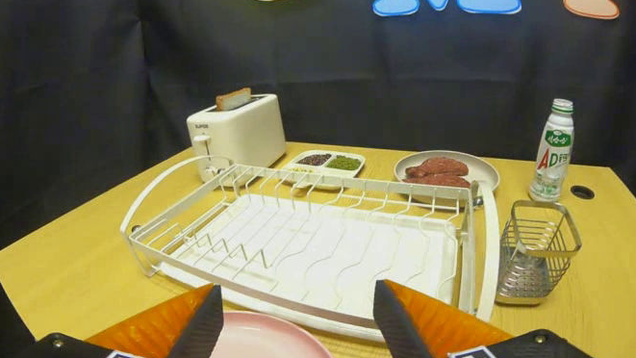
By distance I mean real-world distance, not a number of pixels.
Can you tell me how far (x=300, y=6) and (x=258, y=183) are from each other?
0.541 meters

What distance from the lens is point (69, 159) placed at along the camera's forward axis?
2.526 ft

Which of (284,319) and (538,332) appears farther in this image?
(284,319)

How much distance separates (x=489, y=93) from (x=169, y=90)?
993mm

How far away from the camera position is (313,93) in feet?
2.673

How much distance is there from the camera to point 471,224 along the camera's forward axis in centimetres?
32.3

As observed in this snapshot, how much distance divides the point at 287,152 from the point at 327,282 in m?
0.525

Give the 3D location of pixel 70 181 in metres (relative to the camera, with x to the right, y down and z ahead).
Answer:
(-0.788, 0.020, 0.785)

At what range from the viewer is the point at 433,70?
0.670 metres

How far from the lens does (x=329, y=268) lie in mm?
370

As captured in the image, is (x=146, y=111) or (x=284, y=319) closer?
(x=284, y=319)

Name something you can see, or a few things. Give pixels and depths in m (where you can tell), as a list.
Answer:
- wooden table (79, 268): 0.370 m
- wire basket (537, 253)
- white dish rack (310, 243): 0.425 m

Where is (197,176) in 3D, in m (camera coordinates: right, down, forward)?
(-0.279, -0.005, 0.697)

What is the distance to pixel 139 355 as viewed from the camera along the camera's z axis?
0.073 meters

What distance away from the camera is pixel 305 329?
28.2 cm

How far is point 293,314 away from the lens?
0.295m

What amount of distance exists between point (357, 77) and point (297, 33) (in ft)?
0.700

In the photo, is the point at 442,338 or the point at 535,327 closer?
the point at 442,338
